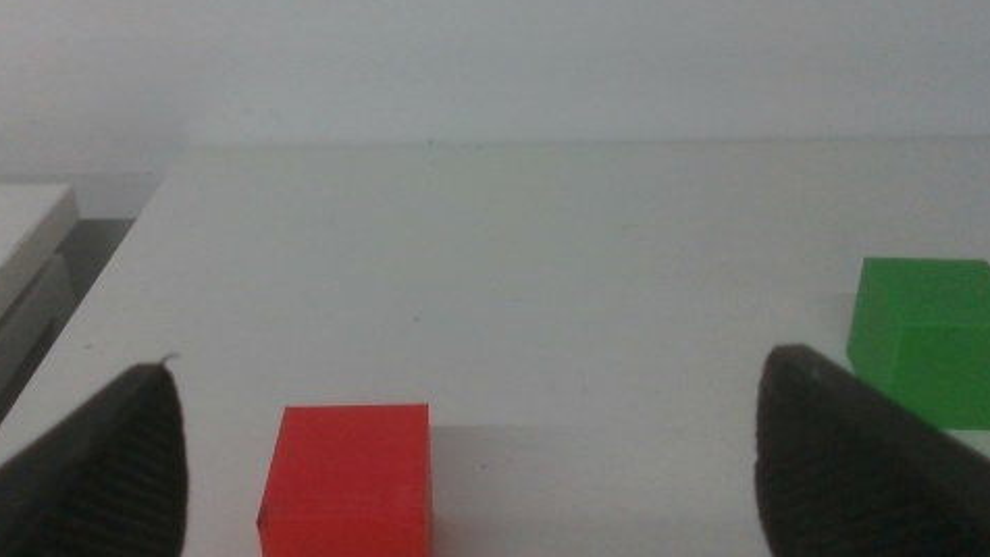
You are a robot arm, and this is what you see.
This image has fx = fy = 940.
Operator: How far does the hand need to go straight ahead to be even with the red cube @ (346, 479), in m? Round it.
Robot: 0.12 m
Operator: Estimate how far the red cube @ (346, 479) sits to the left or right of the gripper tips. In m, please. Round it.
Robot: 0.03 m to the left
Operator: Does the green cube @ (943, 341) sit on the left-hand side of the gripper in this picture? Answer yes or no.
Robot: no
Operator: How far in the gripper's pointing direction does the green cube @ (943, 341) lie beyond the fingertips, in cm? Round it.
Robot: 21 cm
